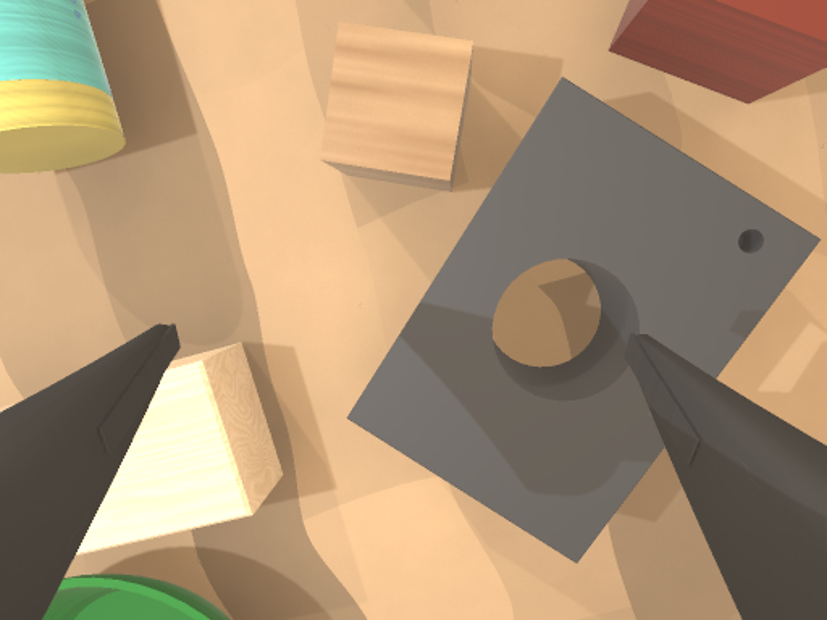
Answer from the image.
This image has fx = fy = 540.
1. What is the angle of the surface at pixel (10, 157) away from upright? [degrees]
0
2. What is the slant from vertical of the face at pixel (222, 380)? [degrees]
0
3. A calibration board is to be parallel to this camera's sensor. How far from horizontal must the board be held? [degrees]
9
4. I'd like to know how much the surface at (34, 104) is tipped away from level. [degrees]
40
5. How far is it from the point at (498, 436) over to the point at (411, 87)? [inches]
5
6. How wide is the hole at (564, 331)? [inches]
2
